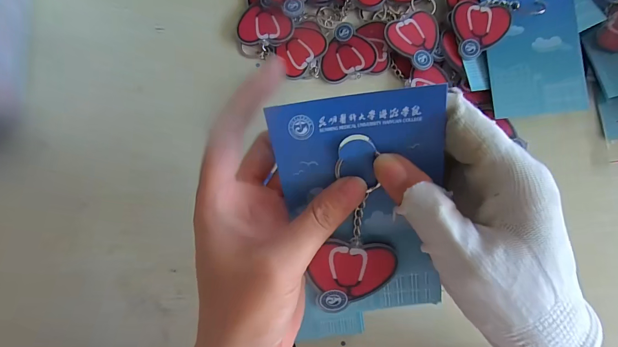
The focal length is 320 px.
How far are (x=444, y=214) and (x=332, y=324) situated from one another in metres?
0.176

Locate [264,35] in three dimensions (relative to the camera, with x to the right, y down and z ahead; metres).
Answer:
(-0.041, -0.126, 0.291)

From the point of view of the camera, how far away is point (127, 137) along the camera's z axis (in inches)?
16.28

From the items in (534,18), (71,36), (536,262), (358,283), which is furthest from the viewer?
(71,36)

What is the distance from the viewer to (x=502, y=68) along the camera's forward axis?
0.963 feet

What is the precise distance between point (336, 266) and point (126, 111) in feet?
1.182

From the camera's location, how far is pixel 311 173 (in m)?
0.160

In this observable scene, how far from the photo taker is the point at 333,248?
174 millimetres

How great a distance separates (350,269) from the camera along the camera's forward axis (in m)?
0.180

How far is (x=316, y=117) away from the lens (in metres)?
0.147

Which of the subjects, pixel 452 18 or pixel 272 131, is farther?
pixel 452 18

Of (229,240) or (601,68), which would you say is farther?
(601,68)

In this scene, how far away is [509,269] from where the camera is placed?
0.407ft

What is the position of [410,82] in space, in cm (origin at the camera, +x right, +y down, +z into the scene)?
(9.5, -8.5, 29.8)

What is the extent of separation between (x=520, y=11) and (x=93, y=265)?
437 millimetres

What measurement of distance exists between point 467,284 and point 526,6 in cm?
29.1

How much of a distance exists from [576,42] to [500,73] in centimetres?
7.1

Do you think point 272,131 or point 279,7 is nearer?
point 272,131

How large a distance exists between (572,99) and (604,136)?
0.058m

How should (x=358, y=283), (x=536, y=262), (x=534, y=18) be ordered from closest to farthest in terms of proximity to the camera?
(x=536, y=262) < (x=358, y=283) < (x=534, y=18)

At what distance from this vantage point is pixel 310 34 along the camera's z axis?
295 millimetres

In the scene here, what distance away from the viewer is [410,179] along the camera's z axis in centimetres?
14.5

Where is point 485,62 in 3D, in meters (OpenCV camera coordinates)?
(0.164, -0.102, 0.296)
